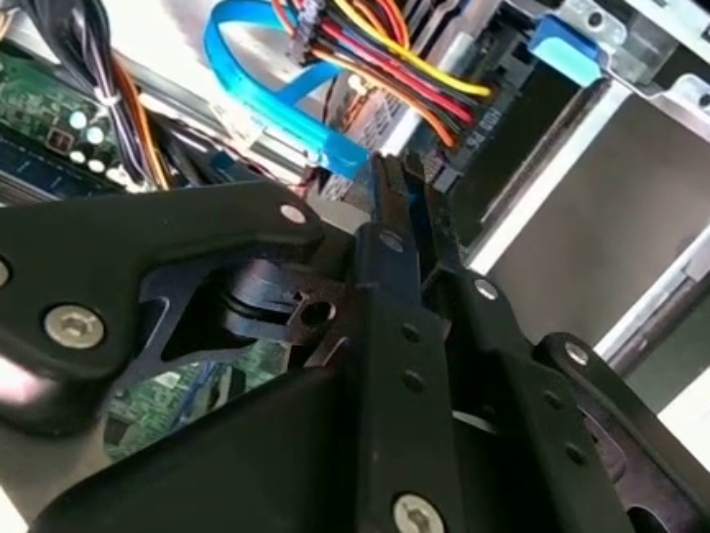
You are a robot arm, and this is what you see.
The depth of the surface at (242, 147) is 263 millimetres.
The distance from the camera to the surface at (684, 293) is 171 millimetres.
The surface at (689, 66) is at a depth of 152 millimetres.
